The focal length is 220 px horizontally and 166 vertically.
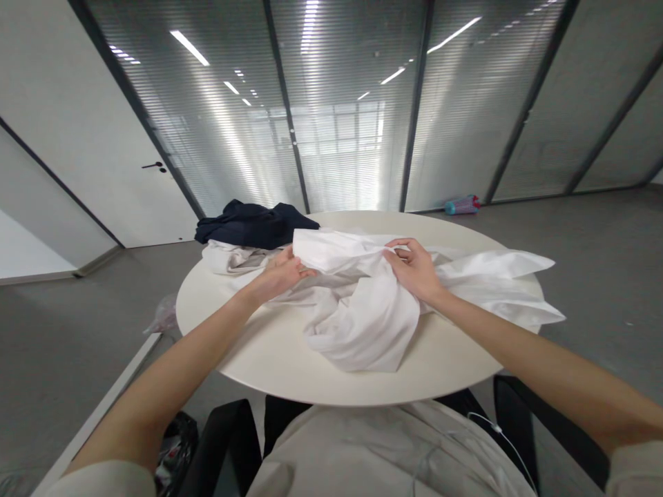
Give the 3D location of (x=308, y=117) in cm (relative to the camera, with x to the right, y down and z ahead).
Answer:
(-39.6, -293.7, 368.6)

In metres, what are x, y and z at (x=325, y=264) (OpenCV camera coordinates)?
(-0.011, 0.035, 0.373)

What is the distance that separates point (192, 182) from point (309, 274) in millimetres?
2343

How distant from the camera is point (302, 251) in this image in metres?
0.363

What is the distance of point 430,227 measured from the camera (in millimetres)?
697

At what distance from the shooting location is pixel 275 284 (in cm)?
35.3

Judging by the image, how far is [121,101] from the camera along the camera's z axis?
1.519 metres

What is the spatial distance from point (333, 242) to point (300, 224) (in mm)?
301

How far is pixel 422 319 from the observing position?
14.08 inches

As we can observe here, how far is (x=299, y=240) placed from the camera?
368 mm

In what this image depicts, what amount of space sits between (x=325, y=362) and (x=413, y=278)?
195 millimetres

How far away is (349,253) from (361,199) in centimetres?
688.0

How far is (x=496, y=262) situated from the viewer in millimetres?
427

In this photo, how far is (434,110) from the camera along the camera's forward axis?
3101mm

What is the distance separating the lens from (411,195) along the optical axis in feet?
9.258

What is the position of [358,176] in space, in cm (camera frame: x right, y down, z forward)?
(86.1, -307.0, 704.1)

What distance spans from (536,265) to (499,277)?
0.069 m
